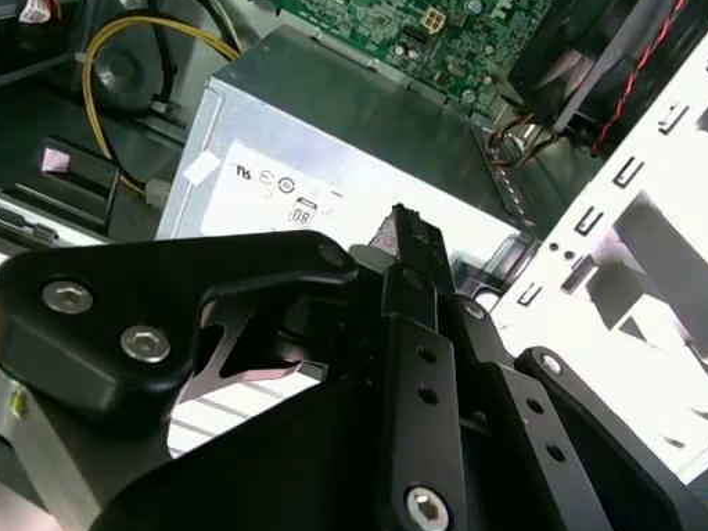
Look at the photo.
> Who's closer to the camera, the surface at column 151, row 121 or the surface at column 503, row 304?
the surface at column 503, row 304
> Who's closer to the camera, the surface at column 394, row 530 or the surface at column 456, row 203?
the surface at column 394, row 530
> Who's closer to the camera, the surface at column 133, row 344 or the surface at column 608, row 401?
the surface at column 133, row 344
